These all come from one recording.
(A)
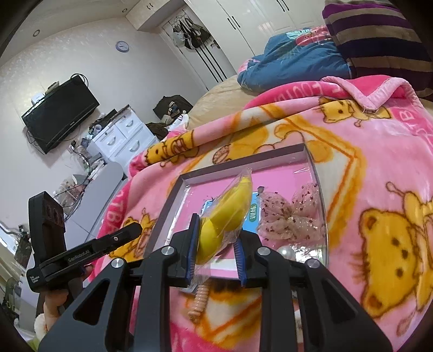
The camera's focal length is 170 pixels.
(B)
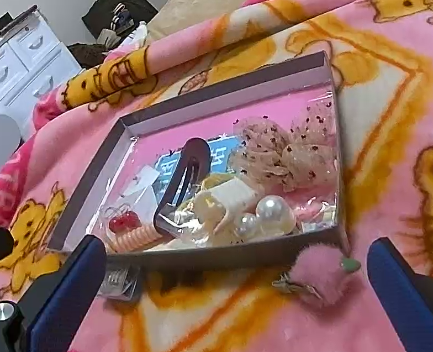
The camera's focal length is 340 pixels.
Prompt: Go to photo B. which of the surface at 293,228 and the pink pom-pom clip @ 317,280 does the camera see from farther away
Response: the surface at 293,228

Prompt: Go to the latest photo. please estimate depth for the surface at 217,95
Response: 41.3 centimetres

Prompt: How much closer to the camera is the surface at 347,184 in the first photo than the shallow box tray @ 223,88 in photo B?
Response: 19.9 centimetres

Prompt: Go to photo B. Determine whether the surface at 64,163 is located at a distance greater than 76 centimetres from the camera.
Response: no

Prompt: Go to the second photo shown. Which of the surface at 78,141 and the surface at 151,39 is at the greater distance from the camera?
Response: the surface at 151,39

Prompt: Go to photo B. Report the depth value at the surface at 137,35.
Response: 103.2 centimetres

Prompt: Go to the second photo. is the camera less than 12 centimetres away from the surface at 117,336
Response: no

